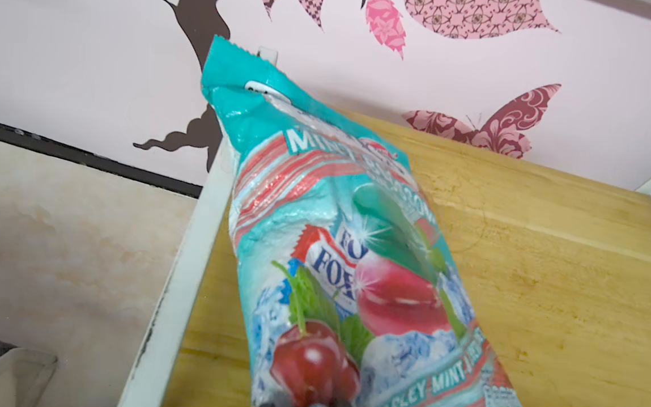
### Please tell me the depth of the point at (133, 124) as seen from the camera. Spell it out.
fifty-six centimetres

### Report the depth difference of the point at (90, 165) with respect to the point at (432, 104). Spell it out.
nine centimetres

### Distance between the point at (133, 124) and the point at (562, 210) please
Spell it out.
fifty-five centimetres

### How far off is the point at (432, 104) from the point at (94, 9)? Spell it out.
forty-three centimetres

